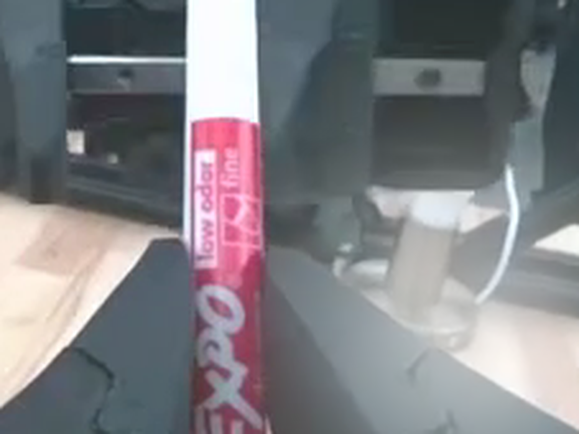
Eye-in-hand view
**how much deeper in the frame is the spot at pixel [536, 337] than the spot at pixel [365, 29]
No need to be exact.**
0.44 meters

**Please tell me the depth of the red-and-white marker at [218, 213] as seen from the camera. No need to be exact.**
0.10 meters

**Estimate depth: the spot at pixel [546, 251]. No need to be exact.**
0.73 meters

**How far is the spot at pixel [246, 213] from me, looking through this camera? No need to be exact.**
0.10 meters

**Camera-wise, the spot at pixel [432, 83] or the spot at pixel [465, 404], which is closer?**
the spot at pixel [465, 404]

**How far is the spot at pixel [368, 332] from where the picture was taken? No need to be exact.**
0.08 meters

